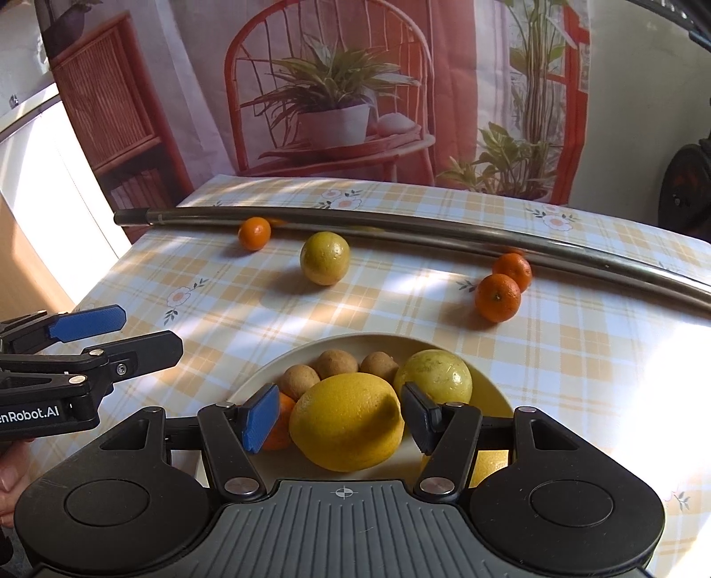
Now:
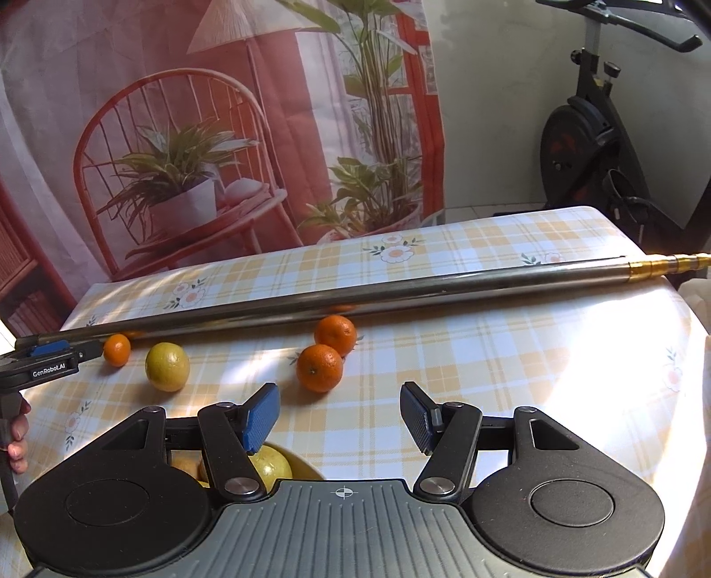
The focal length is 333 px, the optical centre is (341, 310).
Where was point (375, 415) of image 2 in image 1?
[540, 357]
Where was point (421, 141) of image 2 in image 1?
[565, 132]
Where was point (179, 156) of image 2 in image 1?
[341, 73]
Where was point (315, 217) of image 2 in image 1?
[454, 172]
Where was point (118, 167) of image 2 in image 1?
[275, 67]
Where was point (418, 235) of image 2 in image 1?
[574, 214]
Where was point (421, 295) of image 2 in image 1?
[587, 264]
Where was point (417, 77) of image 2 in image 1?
[573, 71]
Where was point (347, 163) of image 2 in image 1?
[496, 131]
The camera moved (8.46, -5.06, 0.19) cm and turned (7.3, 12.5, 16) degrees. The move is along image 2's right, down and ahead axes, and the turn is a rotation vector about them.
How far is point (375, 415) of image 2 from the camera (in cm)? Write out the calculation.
In image 1: (540, 357)
Lens distortion: too large to triangulate
Estimated depth ≈ 24.3 cm
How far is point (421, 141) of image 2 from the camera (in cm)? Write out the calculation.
In image 1: (565, 132)
Lens distortion: too large to triangulate
Estimated depth ≈ 80.2 cm
